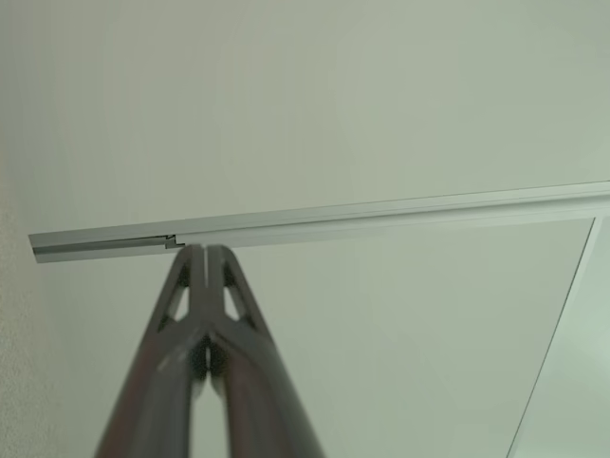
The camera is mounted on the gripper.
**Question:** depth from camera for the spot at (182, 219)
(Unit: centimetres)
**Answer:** 74.7

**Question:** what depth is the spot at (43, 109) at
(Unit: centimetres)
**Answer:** 59.8

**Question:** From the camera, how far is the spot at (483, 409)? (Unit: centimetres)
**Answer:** 118.8

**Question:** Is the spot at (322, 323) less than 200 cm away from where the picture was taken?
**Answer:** Yes.

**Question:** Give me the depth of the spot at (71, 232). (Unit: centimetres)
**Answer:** 71.0

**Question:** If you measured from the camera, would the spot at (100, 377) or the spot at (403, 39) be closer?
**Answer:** spot at (403, 39)

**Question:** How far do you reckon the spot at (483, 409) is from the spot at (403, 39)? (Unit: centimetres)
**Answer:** 89.8

